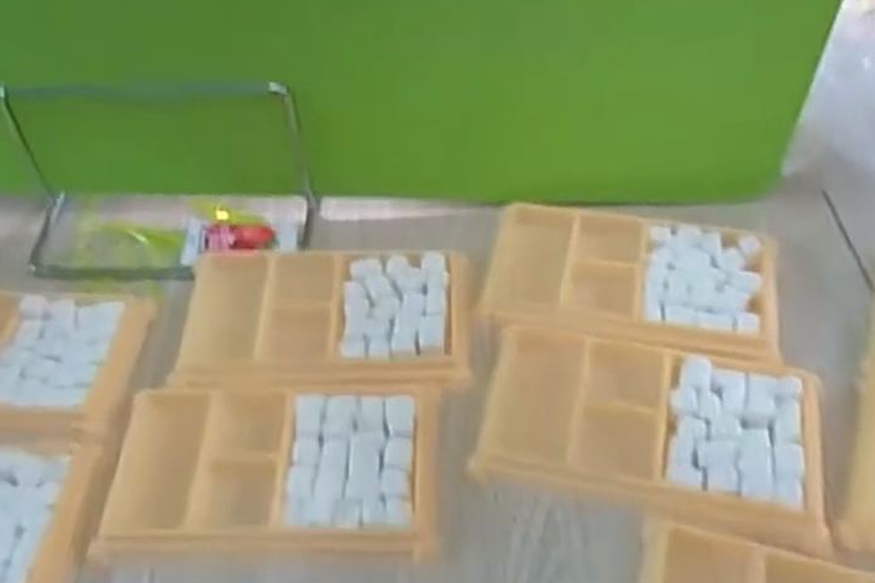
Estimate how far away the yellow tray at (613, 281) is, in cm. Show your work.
Edge pixels: (490, 257), (777, 300)
Real size ≈ 13.9 cm
Size in the image = √((777 − 490)² + (300 − 257)²) = 290 px
Focal length ≈ 880 px
Depth = focal length × real size ÷ size in the image = 880 × 13.9 ÷ 290 = 42.2 cm
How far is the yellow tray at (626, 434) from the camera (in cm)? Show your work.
Edge pixels: (487, 388), (822, 467)
Real size ≈ 14.3 cm
Size in the image = √((822 − 487)² + (467 − 388)²) = 344 px
Depth = focal length × real size ÷ size in the image = 880 × 14.3 ÷ 344 = 36.6 cm
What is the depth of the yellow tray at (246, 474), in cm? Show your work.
Edge pixels: (115, 472), (437, 472)
Real size ≈ 13.4 cm
Size in the image = 437 − 115 = 322 px
Depth = focal length × real size ÷ size in the image = 880 × 13.4 ÷ 322 = 36.6 cm
